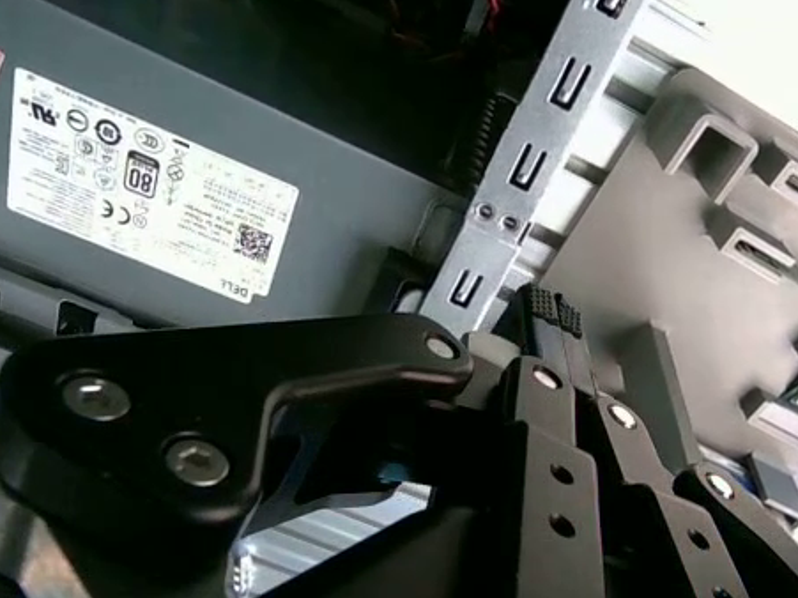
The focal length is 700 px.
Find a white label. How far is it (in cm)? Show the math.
Position in the image: (114, 181)
Endpoints: (11, 137), (280, 247)
Span in the image = sqrt((280 - 11)^2 + (247 - 137)^2) = 291 px
Real span: about 7.7 cm
Distance from the camera = focal length * real span / span in the image = 700 * 7.7 / 291 = 18.5 cm
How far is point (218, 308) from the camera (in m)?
0.218
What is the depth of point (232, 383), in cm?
8.5
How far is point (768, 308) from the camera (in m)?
0.378
